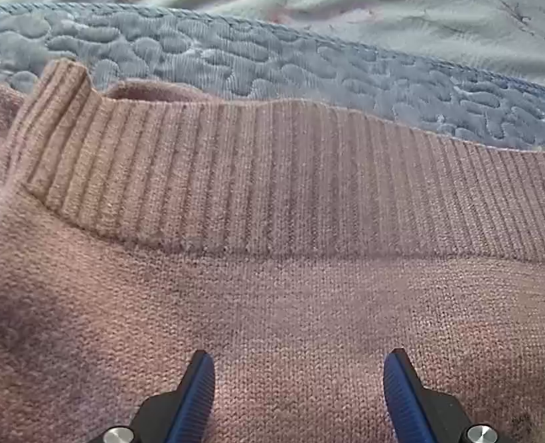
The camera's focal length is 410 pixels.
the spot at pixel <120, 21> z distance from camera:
25 centimetres
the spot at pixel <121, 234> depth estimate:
15 centimetres
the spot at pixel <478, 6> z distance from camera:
42 centimetres
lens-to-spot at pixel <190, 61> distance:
24 centimetres
